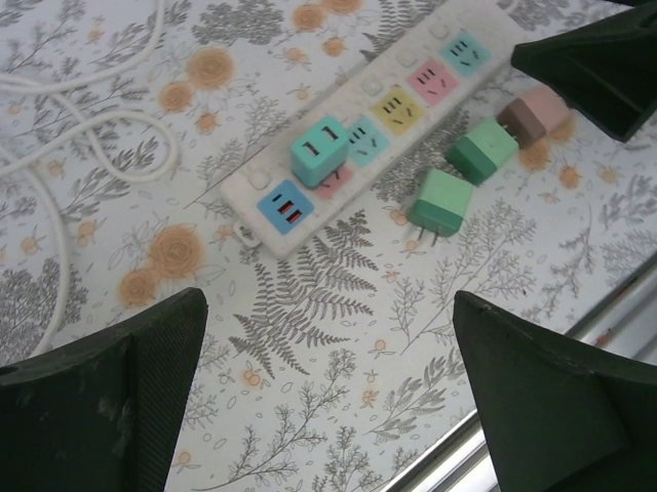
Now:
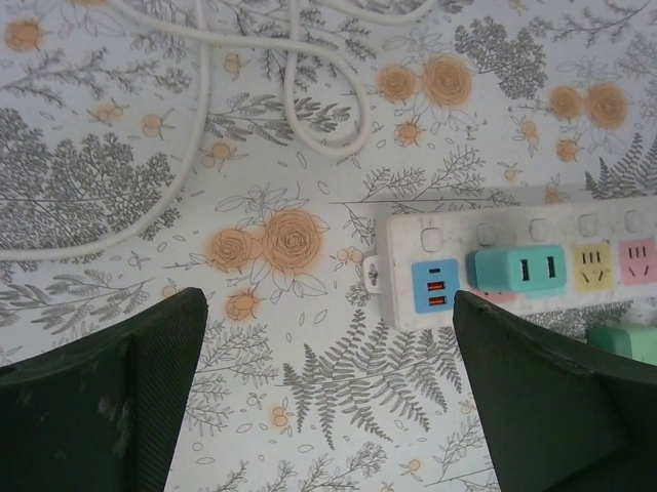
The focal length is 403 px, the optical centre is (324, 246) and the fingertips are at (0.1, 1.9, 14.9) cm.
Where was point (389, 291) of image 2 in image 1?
[258, 235]
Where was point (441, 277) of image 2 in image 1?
[285, 198]
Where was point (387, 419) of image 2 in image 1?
[334, 326]
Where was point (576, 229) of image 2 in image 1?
[364, 94]
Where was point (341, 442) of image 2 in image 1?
[311, 365]
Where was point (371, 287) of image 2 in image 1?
[252, 243]
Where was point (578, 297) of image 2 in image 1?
[403, 139]
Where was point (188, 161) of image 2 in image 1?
[64, 250]
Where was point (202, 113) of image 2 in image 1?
[55, 214]
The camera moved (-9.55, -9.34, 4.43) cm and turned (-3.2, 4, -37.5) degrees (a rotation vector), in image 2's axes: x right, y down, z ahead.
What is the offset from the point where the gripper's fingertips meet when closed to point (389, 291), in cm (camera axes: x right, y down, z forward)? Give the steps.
Same point in image 1: (258, 235)
Lens distortion: small
Corrected for the turn = (258, 235) rotated by (3.2, -4, 37.5) degrees = (258, 166)
Shift in x = 258 - 389 = -131 px
Pixels from centre = 258 - 324 = -66 px
Depth = (focal length × move right - pixels from centre × move ahead) / shift = (403 × (-9.55) - (-66) × 4.43) / (-131) = (-3848.65 - (-292.38)) / (-131) = -3556.27 / (-131) = 27.1 cm
Right of the camera = (x - centre x) × depth / focal length = (389 - 324) × 27.1 / 403 = 4.4 cm
Down from the camera = (y - centre y) × depth / focal length = (291 - 246) × 27.1 / 403 = 3.0 cm
From the fingertips = (right, down, depth) - fingertips = (4.4, 3.0, 27.1) - (0.1, 1.9, 14.9) = (4.3, 1.1, 12.2) cm
Would closing now pinch that exact spot? no
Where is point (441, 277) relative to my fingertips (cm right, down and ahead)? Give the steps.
Same point in image 1: (285, 198)
Lens distortion: small
Corrected for the turn = (285, 198) rotated by (3.2, -4, 37.5) degrees = (303, 153)
Shift in x = 303 - 441 = -138 px
Pixels from centre = 303 - 324 = -21 px
Depth = (focal length × move right - pixels from centre × move ahead) / shift = (403 × (-9.55) - (-21) × 4.43) / (-138) = (-3848.65 - (-93.03)) / (-138) = -3755.62 / (-138) = 27.2 cm
Right of the camera = (x - centre x) × depth / focal length = (441 - 324) × 27.2 / 403 = 7.9 cm
Down from the camera = (y - centre y) × depth / focal length = (277 - 246) × 27.2 / 403 = 2.1 cm
From the fingertips = (right, down, depth) - fingertips = (7.9, 2.1, 27.2) - (0.1, 1.9, 14.9) = (7.8, 0.2, 12.3) cm
Would closing now pinch that exact spot? no
